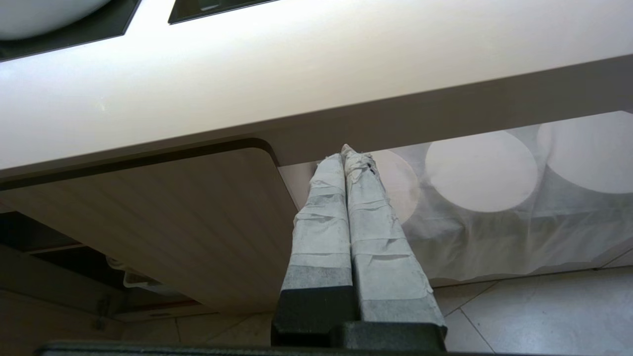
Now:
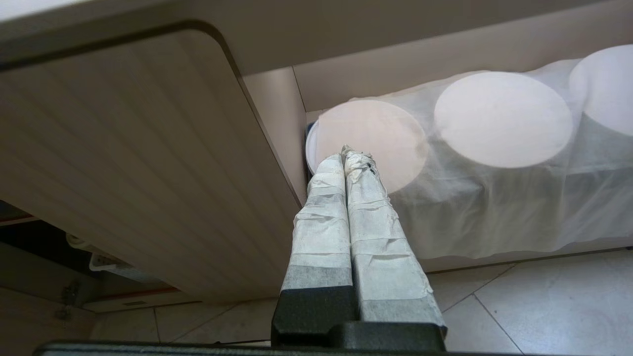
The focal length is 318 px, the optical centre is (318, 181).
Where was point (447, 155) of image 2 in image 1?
[435, 199]
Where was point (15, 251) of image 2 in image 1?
[60, 270]
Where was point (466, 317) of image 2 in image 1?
[453, 329]
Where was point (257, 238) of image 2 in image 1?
[278, 266]
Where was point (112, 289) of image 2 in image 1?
[138, 302]
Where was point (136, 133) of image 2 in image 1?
[199, 202]
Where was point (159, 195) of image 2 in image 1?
[205, 238]
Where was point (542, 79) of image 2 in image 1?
[516, 134]
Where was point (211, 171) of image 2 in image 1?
[249, 223]
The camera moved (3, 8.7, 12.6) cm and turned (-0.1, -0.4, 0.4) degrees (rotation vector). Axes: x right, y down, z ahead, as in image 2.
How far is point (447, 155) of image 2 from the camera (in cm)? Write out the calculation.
In image 1: (435, 199)
Lens distortion: small
Corrected for the turn = (435, 199) rotated by (0.1, 0.4, -0.4) degrees = (438, 198)
Shift in y = 198 - 155 = 43 px
Pixels from centre = 198 - 181 = 17 px
Depth = (focal length × move down - pixels from centre × move ahead) / shift = (318 × 8.7 - 17 × 12.6) / 43 = (2766.6 - 214.2) / 43 = 2552.4 / 43 = 59.4 cm
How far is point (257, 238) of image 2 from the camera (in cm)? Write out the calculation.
In image 1: (278, 266)
Lens distortion: small
Corrected for the turn = (278, 266) rotated by (0.1, 0.4, -0.4) degrees = (281, 266)
Shift in y = 266 - 238 = 28 px
Pixels from centre = 266 - 181 = 85 px
Depth = (focal length × move down - pixels from centre × move ahead) / shift = (318 × 8.7 - 85 × 12.6) / 28 = (2766.6 - 1071) / 28 = 1695.6 / 28 = 60.6 cm
